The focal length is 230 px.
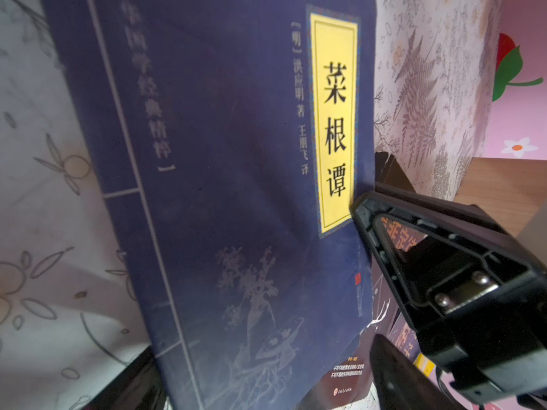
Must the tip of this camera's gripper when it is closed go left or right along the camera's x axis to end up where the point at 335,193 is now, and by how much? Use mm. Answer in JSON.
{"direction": "right", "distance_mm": 34}

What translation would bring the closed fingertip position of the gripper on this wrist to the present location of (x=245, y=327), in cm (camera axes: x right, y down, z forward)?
(-1.1, -0.5, 0.6)

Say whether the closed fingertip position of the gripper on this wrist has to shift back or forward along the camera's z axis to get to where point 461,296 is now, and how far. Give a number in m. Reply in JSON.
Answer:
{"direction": "forward", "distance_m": 0.026}

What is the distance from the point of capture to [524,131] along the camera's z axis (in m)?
0.554

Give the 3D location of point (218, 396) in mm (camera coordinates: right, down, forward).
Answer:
(-23, 76, 93)

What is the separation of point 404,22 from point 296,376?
9.94 inches

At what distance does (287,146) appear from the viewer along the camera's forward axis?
0.322ft

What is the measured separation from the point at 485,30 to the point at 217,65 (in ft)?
1.556

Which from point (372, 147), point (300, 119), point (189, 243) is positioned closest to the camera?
point (189, 243)

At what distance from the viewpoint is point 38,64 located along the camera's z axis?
0.209 feet

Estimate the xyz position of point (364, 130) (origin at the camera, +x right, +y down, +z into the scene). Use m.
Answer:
(0.050, -0.038, 0.129)

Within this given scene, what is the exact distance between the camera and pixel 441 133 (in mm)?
312

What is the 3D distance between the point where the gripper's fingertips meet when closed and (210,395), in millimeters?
31

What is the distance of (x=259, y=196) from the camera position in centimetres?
9.3

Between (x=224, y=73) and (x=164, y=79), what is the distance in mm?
19

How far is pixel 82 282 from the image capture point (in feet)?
0.257

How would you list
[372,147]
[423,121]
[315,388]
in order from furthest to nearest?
[423,121] > [315,388] > [372,147]

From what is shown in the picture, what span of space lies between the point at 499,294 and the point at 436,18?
0.245m

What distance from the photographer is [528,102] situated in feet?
1.669

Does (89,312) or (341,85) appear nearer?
(89,312)

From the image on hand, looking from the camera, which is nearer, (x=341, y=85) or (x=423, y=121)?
(x=341, y=85)

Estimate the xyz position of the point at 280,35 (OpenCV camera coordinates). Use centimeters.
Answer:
(0.2, -5.9, 8.8)

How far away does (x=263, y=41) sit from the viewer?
84 millimetres

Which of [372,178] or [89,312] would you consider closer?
[89,312]

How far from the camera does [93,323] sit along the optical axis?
82 millimetres

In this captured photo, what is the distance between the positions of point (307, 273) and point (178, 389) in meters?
0.070

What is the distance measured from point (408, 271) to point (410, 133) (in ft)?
0.527
